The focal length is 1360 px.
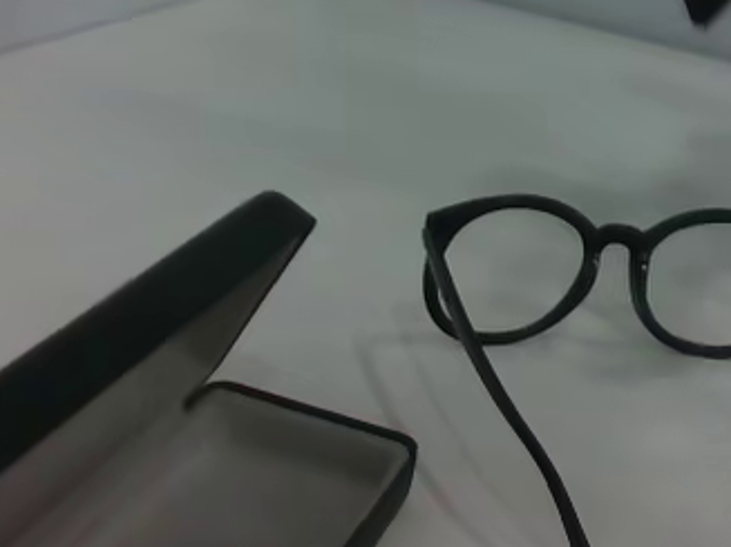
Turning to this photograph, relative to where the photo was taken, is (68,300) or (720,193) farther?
(720,193)

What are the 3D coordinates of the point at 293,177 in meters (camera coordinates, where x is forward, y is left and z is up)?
(0.595, 0.031, 0.042)

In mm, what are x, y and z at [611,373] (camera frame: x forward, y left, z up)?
(471, -85, -35)

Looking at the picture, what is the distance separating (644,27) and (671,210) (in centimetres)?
31.9

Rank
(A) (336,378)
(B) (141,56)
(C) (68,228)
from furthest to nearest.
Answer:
(B) (141,56)
(C) (68,228)
(A) (336,378)

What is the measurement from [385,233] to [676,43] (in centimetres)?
41.9

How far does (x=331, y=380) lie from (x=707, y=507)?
123mm

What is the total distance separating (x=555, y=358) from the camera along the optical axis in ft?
1.560

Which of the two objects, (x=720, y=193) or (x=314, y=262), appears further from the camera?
(x=720, y=193)

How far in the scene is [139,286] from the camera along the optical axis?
0.990ft

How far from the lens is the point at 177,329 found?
301 mm

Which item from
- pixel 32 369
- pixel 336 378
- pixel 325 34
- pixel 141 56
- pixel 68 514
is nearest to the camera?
pixel 32 369

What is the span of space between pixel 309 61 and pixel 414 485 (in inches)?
16.01

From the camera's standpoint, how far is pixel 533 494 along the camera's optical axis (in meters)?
0.398

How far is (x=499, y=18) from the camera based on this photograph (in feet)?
2.964

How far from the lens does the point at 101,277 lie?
486mm

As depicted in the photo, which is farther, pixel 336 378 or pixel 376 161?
pixel 376 161

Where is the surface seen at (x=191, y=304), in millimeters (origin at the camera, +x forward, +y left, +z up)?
(309, 39, -7)

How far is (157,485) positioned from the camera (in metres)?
0.375

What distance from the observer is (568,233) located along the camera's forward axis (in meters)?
0.582

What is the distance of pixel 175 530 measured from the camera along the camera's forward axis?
0.358m

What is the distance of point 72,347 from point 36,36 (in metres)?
0.462

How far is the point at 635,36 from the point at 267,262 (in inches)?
24.42
